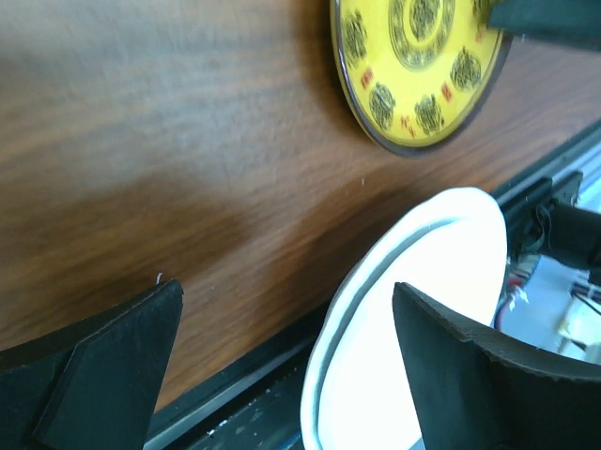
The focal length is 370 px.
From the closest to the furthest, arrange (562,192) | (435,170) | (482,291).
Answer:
(435,170)
(482,291)
(562,192)

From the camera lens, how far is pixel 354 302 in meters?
0.185

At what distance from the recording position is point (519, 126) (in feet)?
1.059

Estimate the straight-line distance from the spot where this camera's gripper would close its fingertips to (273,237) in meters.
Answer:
0.047

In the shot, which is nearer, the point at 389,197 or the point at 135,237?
the point at 135,237

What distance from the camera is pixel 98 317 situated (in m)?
0.101

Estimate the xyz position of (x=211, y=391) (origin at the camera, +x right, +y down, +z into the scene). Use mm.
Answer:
(-53, 91, 203)

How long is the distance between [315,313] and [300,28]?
0.161 metres

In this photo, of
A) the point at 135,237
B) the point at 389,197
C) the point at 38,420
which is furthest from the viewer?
the point at 389,197

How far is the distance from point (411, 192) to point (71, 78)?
0.669ft

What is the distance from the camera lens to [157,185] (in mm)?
143

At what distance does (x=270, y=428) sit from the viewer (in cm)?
24.1

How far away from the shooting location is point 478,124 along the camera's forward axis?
0.909 feet

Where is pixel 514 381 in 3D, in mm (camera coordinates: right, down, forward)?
(36, 27, 64)

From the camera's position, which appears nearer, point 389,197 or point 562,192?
point 389,197

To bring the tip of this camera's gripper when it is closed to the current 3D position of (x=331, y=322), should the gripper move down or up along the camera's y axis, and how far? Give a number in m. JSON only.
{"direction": "down", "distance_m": 0.022}

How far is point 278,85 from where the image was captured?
160 millimetres

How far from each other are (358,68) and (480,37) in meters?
0.105

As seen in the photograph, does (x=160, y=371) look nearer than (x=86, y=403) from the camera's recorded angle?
No

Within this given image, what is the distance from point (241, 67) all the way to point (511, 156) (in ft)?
0.934

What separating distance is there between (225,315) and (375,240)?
111 mm

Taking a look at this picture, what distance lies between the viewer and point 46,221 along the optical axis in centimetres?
12.3

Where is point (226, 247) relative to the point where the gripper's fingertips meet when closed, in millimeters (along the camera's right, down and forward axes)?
(-30, -15, 25)

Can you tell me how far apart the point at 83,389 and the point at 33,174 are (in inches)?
2.94

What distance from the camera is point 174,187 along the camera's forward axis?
14.7 cm

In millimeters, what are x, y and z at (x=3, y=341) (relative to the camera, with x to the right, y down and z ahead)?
(-107, 40, 128)

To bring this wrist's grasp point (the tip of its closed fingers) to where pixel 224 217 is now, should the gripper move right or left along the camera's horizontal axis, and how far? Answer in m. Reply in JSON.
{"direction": "left", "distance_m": 0.029}
